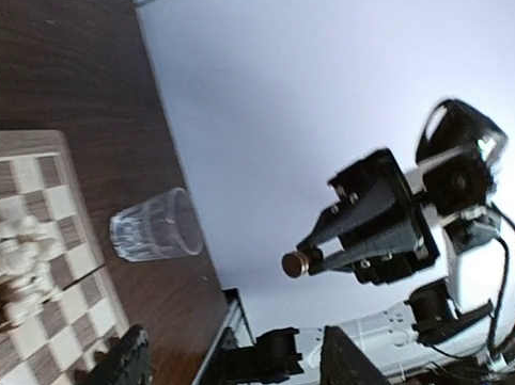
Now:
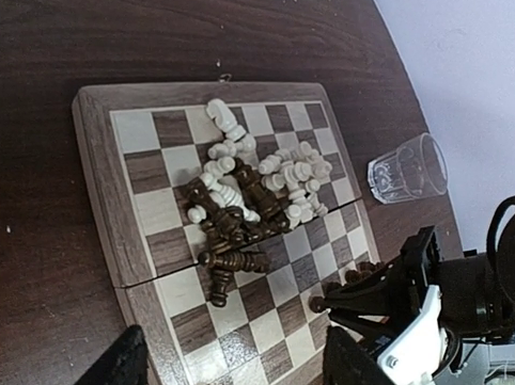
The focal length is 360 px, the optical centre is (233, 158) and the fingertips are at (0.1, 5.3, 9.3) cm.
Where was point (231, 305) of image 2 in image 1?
out of view
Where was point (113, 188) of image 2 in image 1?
out of view
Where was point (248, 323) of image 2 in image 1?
out of view
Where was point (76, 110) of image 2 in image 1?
out of view
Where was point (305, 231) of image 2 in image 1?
[37, 320]
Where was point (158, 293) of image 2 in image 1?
out of view
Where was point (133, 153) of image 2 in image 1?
out of view
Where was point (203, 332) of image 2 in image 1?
out of view
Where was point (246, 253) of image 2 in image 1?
out of view
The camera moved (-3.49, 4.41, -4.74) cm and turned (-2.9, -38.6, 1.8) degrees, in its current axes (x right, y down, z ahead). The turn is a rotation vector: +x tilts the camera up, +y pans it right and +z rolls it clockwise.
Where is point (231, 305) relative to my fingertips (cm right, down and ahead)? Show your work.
In image 1: out of view, so can't triangulate
Depth ≈ 25.7 cm
Right of the camera ≈ -0.2 cm
Down from the camera ≈ 11.1 cm
Offset = (right, down, depth) − fingertips = (-0.2, 11.1, 25.7) − (0.1, 5.3, 9.3) = (-0.3, 5.8, 16.4) cm
Between the fingers? no
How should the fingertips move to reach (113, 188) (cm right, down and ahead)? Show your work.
In image 1: out of view, so can't triangulate
Depth ≈ 23.2 cm
Right of the camera ≈ -8.0 cm
Down from the camera ≈ 2.0 cm
Offset = (right, down, depth) − fingertips = (-8.0, 2.0, 23.2) − (0.1, 5.3, 9.3) = (-8.1, -3.3, 13.9) cm
Between the fingers? no
